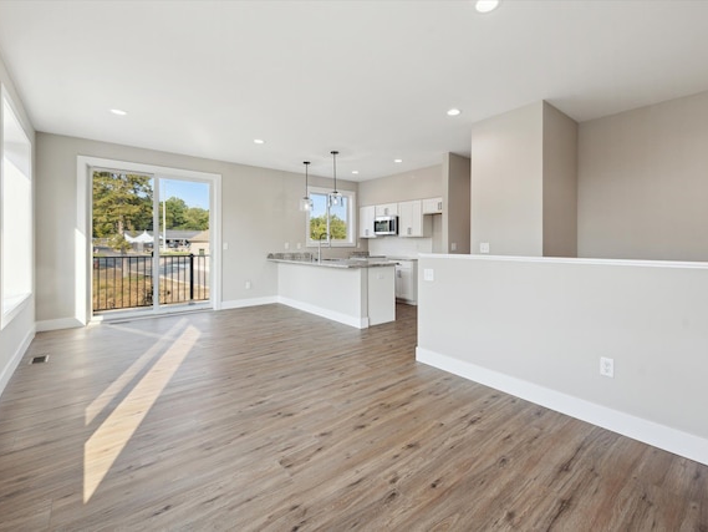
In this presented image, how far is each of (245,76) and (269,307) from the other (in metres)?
4.31

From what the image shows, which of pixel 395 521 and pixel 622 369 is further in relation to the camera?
pixel 622 369

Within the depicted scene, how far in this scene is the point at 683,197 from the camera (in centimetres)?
324

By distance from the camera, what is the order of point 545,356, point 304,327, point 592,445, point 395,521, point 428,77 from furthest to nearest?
point 304,327
point 428,77
point 545,356
point 592,445
point 395,521

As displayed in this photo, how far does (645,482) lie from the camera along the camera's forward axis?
169 centimetres

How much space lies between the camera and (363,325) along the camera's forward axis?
4.94 meters

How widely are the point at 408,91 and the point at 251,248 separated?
173 inches

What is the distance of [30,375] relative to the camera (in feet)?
10.7

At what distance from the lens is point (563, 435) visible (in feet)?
6.99

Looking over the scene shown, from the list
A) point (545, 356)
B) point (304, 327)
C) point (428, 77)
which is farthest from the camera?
point (304, 327)

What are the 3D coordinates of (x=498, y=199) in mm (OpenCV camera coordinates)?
(1652, -751, 3801)

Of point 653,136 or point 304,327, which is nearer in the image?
point 653,136

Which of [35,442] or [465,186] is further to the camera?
[465,186]

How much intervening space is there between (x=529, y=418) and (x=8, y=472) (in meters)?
3.10

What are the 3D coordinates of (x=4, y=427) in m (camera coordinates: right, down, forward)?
(-2.28, 1.06, 2.37)

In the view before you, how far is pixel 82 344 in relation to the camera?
167 inches

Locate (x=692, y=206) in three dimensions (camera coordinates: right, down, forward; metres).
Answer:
(3.35, -0.59, 3.19)

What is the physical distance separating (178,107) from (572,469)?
469 cm

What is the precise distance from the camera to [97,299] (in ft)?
18.4

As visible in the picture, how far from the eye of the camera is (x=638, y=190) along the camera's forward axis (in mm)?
3533

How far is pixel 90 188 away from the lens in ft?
17.3

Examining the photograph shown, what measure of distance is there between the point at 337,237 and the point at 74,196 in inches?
184

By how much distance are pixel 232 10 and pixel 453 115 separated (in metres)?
2.53
